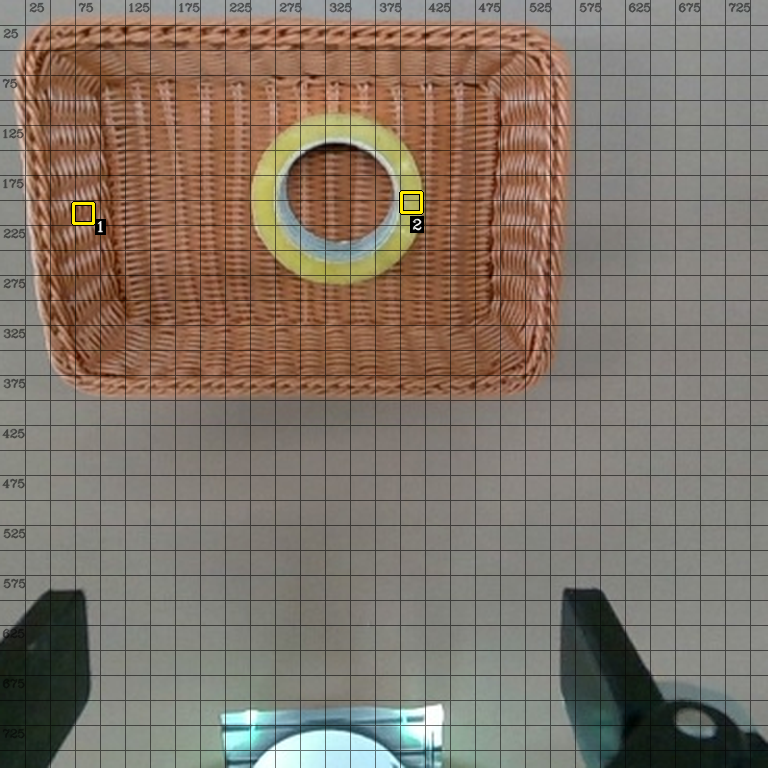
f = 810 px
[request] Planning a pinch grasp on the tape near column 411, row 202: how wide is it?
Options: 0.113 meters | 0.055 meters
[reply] 0.113 meters
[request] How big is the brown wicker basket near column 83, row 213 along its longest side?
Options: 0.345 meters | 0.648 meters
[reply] 0.345 meters
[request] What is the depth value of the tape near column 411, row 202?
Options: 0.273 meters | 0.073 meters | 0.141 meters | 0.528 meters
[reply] 0.528 meters
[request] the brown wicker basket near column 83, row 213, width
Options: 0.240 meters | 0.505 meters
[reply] 0.240 meters
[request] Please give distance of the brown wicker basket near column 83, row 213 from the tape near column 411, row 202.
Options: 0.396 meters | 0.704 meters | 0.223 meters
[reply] 0.223 meters
